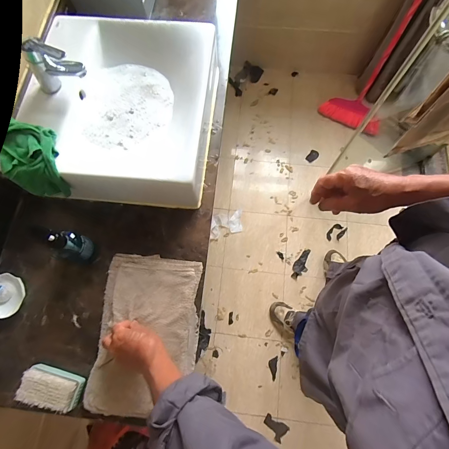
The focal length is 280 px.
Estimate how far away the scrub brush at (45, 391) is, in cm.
60.9
